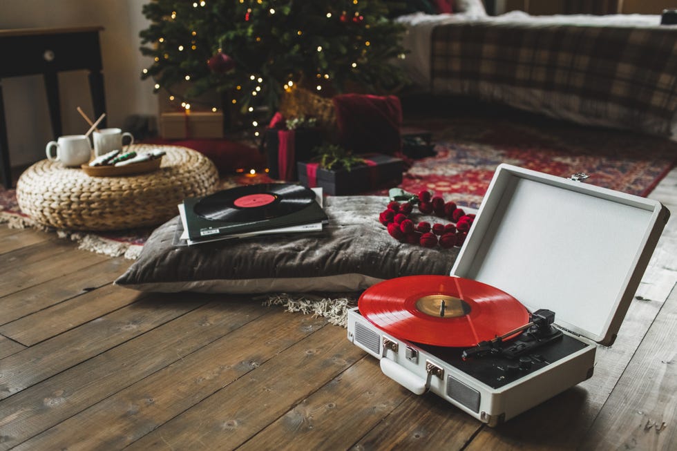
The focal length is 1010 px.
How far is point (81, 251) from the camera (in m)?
2.476
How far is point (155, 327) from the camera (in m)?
2.047
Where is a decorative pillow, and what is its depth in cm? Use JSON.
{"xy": [289, 257], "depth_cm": 214.6}
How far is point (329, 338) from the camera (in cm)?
200.0
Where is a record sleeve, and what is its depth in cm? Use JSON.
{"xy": [251, 210], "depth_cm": 224.6}
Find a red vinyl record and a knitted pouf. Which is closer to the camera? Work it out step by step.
Red vinyl record: at (441, 310), depth ≈ 179.6 cm
Knitted pouf: at (115, 193), depth ≈ 250.7 cm
Depths: 179.6 < 250.7
Closer: red vinyl record
